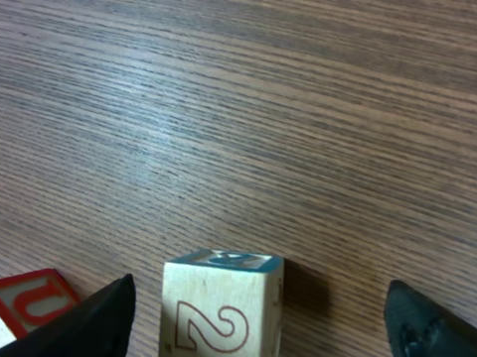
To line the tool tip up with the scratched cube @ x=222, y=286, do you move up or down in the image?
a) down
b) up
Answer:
b
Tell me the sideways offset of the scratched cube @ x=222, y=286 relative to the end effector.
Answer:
Left: 1.0 centimetres.
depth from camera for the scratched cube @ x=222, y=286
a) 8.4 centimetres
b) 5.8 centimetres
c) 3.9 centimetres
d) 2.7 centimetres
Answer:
a
